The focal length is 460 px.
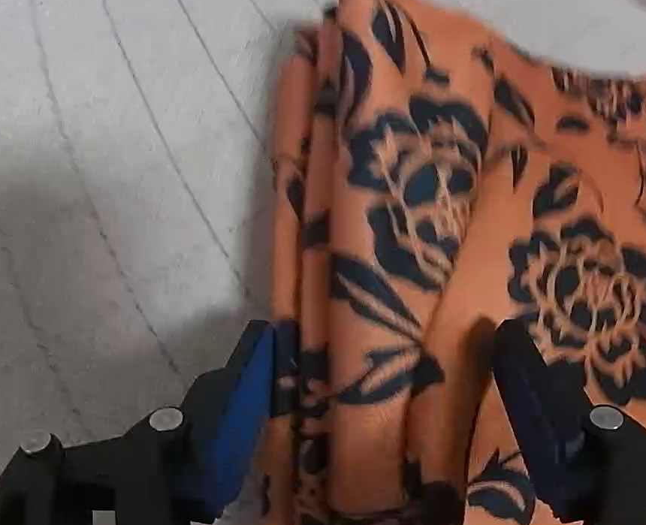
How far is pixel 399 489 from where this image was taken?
0.317 ft

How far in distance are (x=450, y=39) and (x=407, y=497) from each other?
15.2cm

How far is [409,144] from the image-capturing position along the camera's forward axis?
12.9 cm

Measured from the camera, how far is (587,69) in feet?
0.89

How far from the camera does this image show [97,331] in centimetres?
12.7

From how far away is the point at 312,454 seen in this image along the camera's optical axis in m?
0.11

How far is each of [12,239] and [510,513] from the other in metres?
0.17

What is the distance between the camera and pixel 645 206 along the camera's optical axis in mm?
163

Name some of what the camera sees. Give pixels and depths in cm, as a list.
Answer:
- beige quilted cushion [47,69]: 15.1 cm

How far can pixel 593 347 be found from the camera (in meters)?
0.13

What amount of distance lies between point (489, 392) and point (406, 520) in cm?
4.1

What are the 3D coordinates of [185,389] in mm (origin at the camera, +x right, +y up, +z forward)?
(-41, -37, 129)

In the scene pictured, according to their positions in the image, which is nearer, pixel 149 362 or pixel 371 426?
pixel 371 426

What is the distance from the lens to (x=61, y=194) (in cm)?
13.8

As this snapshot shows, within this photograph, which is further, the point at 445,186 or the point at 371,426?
the point at 445,186

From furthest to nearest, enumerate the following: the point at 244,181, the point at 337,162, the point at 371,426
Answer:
the point at 244,181, the point at 337,162, the point at 371,426

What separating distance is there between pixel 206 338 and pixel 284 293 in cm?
2.9

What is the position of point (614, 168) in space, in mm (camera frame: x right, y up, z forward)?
(123, 38, 165)
